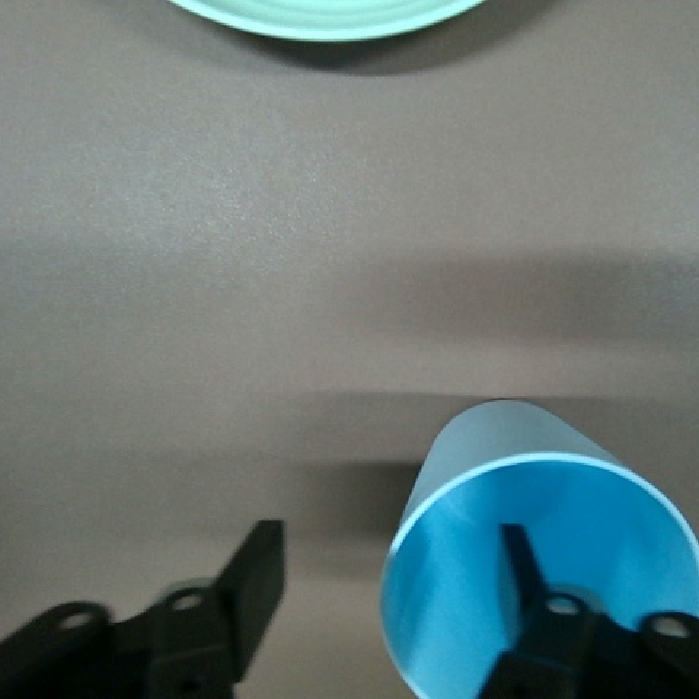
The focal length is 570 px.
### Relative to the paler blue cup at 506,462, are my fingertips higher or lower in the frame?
lower

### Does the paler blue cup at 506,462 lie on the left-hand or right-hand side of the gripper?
right

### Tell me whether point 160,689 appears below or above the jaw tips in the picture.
below

